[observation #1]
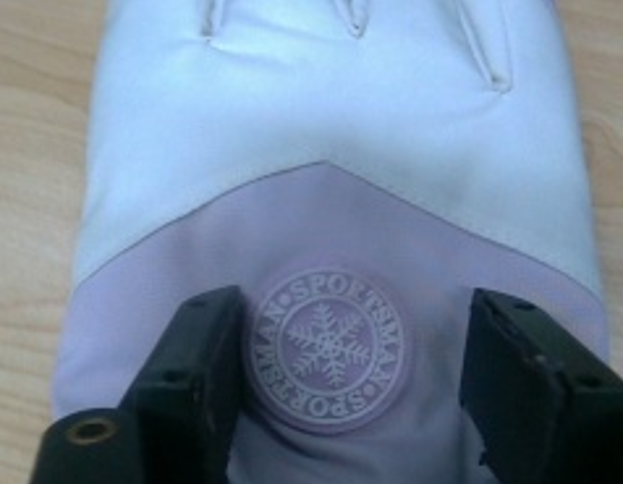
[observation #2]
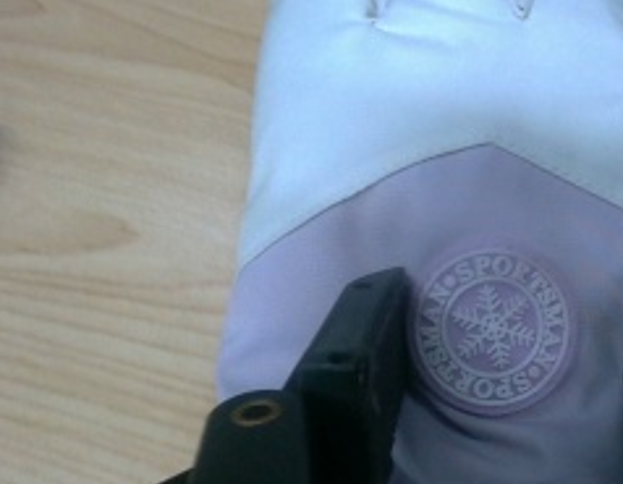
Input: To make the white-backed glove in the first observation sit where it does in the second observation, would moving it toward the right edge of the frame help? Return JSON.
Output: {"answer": "yes"}
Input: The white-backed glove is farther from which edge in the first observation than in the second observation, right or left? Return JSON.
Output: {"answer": "right"}
